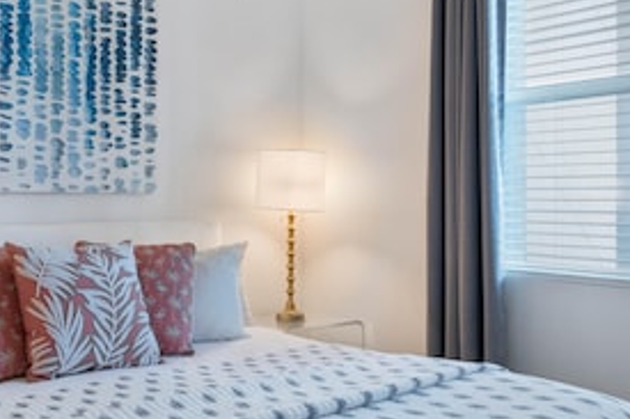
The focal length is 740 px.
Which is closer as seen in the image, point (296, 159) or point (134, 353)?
point (134, 353)

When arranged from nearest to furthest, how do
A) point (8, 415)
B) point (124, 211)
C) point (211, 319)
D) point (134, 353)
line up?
point (8, 415)
point (134, 353)
point (211, 319)
point (124, 211)

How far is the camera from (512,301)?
3140mm

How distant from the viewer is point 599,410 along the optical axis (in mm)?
1904

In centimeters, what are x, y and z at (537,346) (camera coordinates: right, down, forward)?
(84, 53, 306)

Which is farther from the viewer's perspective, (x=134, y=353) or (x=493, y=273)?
(x=493, y=273)

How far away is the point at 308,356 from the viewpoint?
8.07 ft

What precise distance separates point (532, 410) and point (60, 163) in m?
2.07

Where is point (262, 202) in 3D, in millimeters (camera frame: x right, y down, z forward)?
(-265, -33, 3551)

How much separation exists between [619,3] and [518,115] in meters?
0.53

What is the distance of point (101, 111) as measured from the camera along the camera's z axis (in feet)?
10.3

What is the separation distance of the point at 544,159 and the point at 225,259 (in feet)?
4.28

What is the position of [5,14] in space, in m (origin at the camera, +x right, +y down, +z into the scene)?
(-1.25, -0.79, 2.83)

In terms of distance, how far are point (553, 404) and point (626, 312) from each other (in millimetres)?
1037

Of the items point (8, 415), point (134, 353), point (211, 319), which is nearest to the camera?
point (8, 415)

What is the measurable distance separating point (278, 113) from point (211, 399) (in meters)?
2.28

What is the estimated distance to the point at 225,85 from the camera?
145 inches

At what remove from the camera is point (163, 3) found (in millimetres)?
3402

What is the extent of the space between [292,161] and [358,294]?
0.74m

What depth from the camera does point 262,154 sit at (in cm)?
355

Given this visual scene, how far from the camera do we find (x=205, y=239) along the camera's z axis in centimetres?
345

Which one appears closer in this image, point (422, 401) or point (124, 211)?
point (422, 401)

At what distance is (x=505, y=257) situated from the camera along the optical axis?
3145 mm
